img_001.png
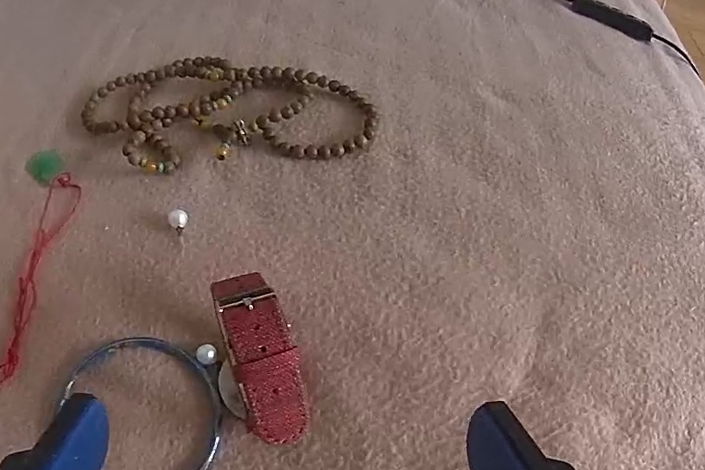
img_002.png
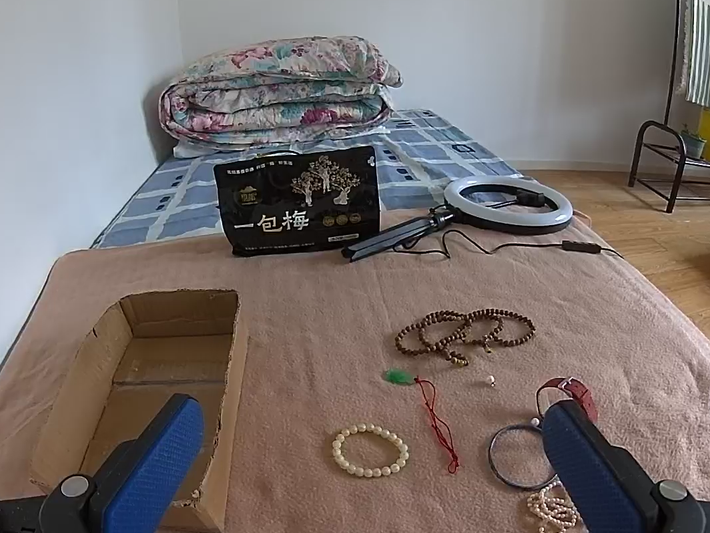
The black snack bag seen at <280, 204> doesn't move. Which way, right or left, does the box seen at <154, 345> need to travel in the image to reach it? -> right
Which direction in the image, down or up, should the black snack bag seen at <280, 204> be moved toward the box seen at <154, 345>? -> down
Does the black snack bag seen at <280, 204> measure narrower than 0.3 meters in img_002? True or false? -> true
